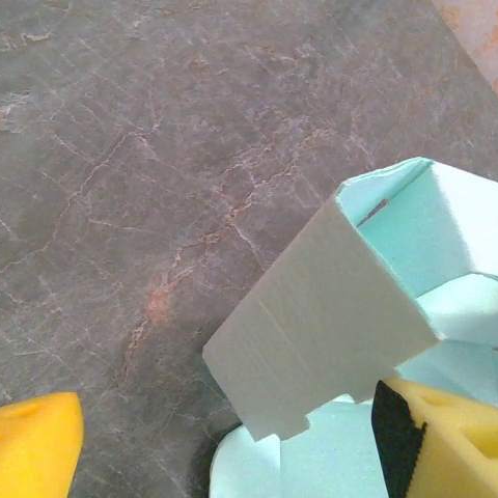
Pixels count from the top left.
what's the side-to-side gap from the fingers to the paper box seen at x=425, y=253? About 0.055 m right, I think.
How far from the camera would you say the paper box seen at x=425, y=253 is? Maybe 0.112 m.
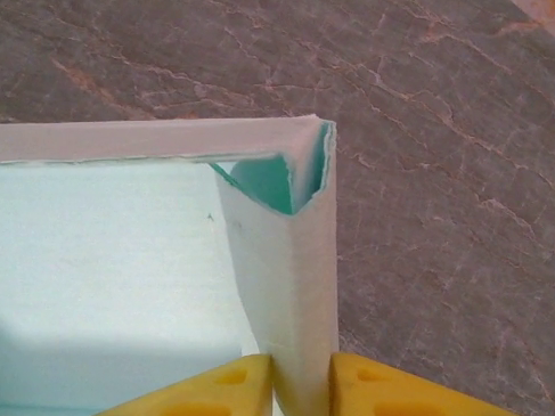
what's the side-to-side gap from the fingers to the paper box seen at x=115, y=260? About 0.060 m left, I think.
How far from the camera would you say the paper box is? Maybe 0.143 m.
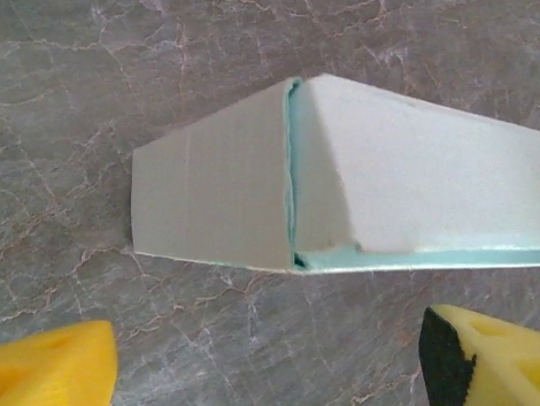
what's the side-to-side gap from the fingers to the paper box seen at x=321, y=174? About 0.010 m right, I think.
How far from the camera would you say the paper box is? Maybe 0.089 m.
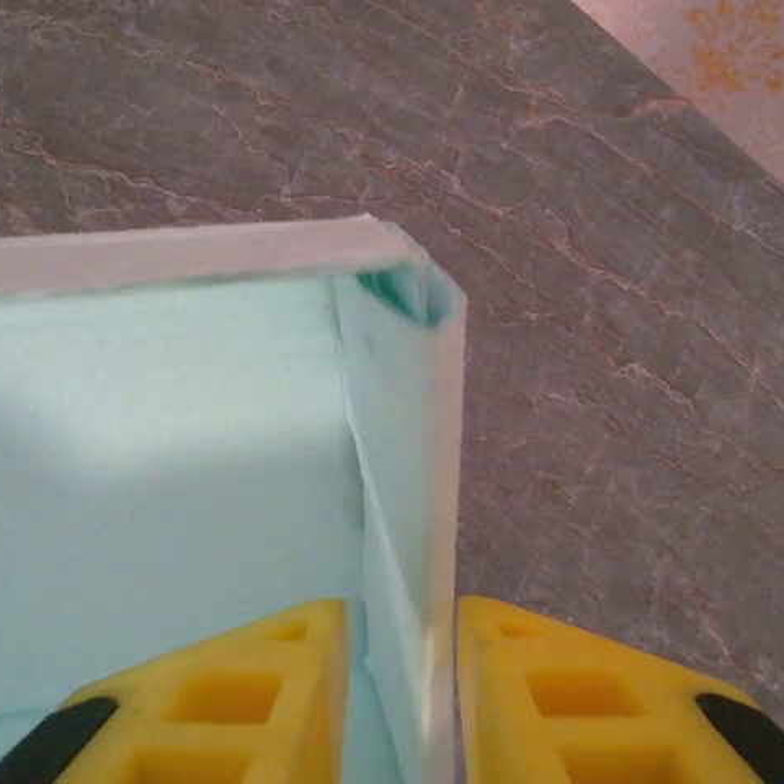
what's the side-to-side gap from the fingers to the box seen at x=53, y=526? About 0.084 m left, I think.
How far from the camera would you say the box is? Maybe 0.152 m.
